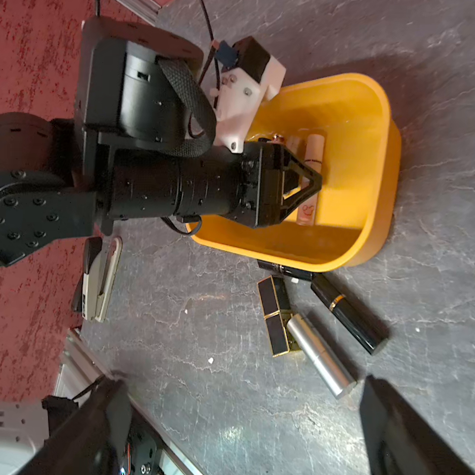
The silver tube: still ahead of the fingertips after they advance 2 inches in the direction they face?
=> yes
What lateral offset separates the silver tube from the gripper's fingertips?
=> 3.2 inches right
